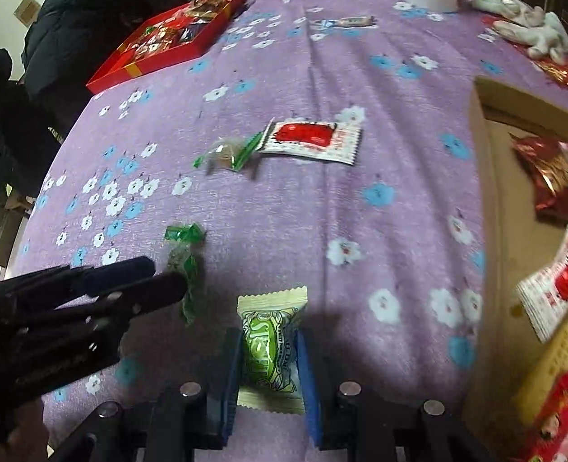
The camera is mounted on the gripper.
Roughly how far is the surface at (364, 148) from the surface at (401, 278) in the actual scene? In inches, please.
3.9in
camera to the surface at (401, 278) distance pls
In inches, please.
5.8in
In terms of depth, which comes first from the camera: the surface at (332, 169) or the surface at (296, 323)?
the surface at (296, 323)
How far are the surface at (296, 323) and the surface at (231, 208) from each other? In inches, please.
4.3in
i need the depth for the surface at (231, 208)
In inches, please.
7.9in
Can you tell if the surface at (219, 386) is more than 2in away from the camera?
yes
